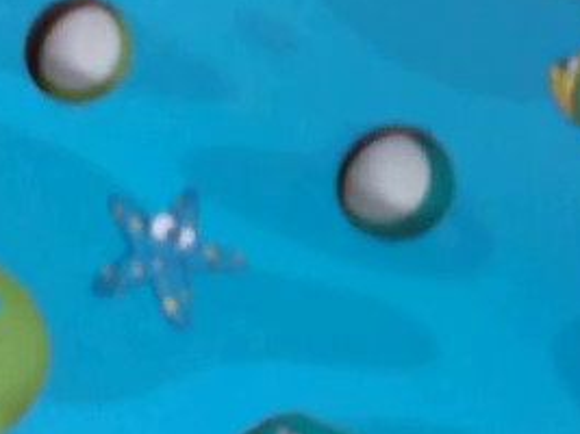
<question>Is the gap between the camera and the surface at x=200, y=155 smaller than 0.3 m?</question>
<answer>yes</answer>
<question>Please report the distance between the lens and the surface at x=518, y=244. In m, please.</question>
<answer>0.135 m</answer>
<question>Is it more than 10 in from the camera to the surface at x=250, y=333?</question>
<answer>no</answer>
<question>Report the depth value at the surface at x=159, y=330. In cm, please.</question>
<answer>14.1 cm</answer>
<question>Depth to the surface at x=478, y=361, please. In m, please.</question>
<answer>0.134 m</answer>
